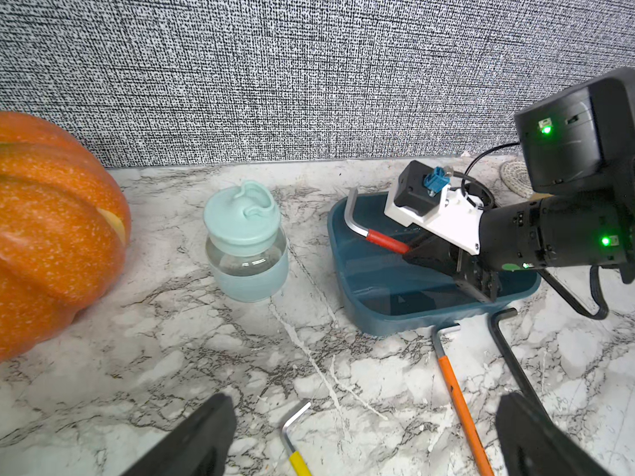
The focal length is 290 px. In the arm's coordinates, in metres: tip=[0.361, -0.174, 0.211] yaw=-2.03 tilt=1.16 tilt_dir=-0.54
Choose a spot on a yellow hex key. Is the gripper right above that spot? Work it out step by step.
Yellow hex key: at (305, 474)
Going straight down, the gripper lands at: (319, 461)
Error right in the image: about -0.011 m
Error up in the image: about -0.009 m
Image right, in the arm's axes = (cos(yaw), sin(yaw)) = (cos(-2.03), sin(-2.03)) = (-0.443, -0.896)
Image up, in the arm's axes = (-sin(yaw), cos(yaw)) = (0.896, -0.443)
Move = error right * image right + error up * image up = -0.011 * (-0.443, -0.896) + (-0.009) * (0.896, -0.443) = (-0.003, 0.014) m
Target = tip + move = (0.361, -0.174) + (-0.003, 0.014) = (0.358, -0.160) m
Distance to move = sqrt((-0.003)^2 + 0.014^2) = 0.014 m
Lined up (within 0.02 m)? 0.014 < 0.02, so yes
